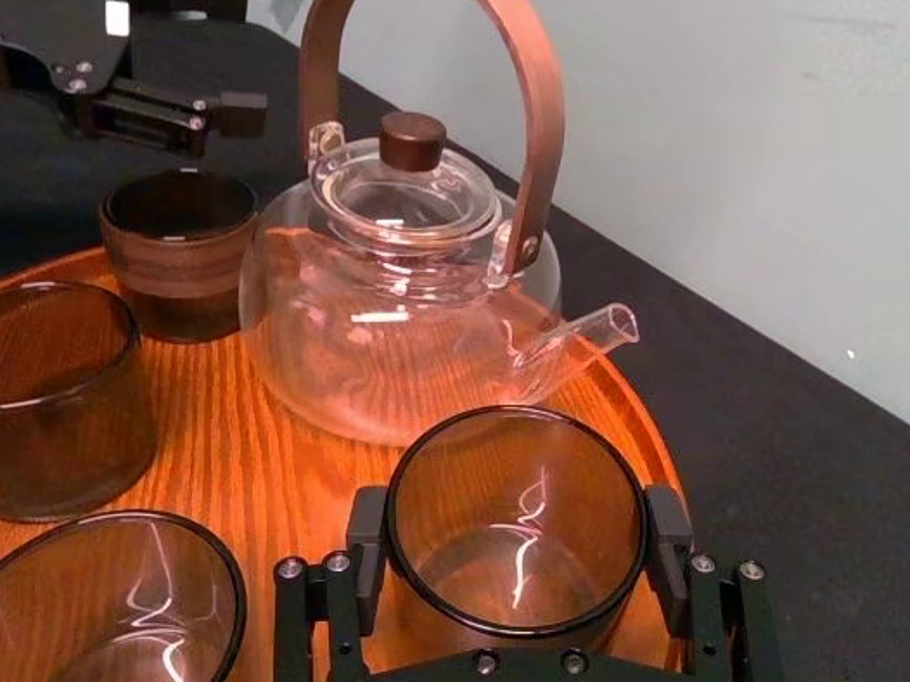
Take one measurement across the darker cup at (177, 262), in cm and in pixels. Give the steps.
Actual size ≈ 8.4 cm
Edge pixels: (177, 170), (177, 341)
Size in pixels = 341 − 170 = 171 px
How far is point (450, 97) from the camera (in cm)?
56.9
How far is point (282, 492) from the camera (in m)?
0.262
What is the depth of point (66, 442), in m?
0.222
